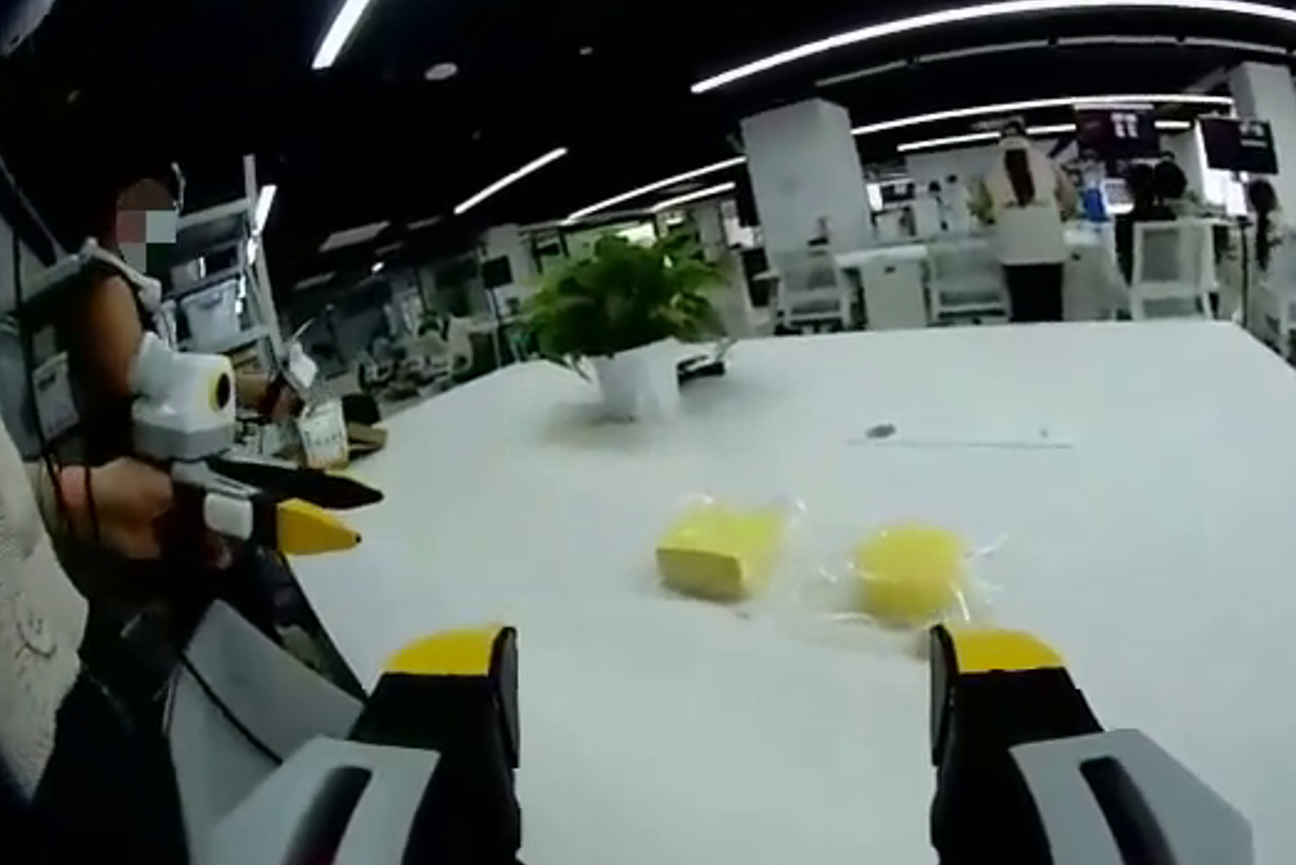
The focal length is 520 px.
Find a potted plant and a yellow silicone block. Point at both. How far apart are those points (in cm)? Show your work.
Potted plant: pixel (610, 311), depth ≈ 81.6 cm
Yellow silicone block: pixel (714, 553), depth ≈ 40.7 cm
Difference across the image ≈ 31.8 cm
Depth difference = 81.6 − 40.7 = 40.9 cm
Distance = √(difference across the image² + depth difference²) = √(31.8² + 40.9²) = 51.8 cm
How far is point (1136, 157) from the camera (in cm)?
219.5
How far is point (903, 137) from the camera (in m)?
5.52
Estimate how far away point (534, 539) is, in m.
0.57
